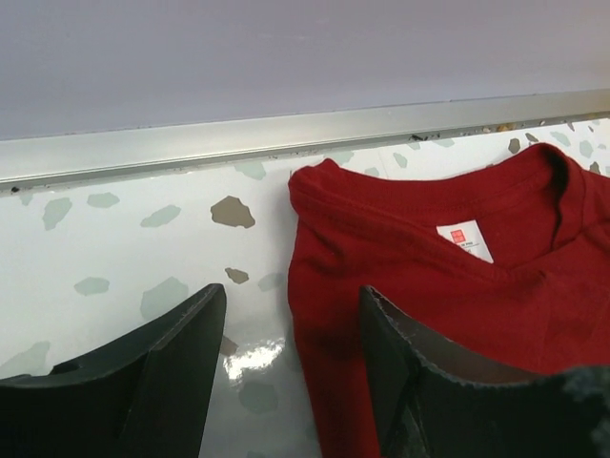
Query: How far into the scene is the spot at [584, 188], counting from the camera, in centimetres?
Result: 21.6 cm
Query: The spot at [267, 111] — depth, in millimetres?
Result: 194 mm
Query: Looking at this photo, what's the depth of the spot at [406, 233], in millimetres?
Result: 165 mm
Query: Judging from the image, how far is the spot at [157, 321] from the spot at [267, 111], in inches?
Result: 5.0 in
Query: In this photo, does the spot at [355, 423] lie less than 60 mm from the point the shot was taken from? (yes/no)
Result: no
